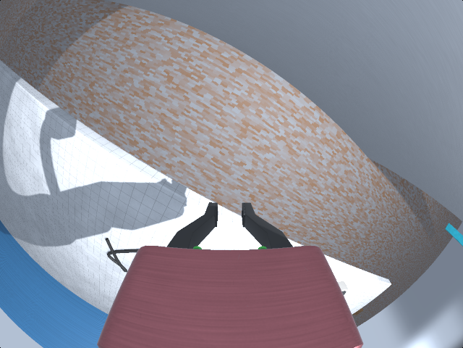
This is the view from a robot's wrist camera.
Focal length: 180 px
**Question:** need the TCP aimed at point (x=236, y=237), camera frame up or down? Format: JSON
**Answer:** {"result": "down"}

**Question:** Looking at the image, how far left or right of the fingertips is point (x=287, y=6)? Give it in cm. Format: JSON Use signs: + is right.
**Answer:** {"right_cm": 10.6}

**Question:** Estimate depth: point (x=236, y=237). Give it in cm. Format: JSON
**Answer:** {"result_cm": 25.2}

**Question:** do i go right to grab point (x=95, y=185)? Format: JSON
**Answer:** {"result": false}

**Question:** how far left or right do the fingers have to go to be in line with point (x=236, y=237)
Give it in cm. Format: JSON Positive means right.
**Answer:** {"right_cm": 1.0}

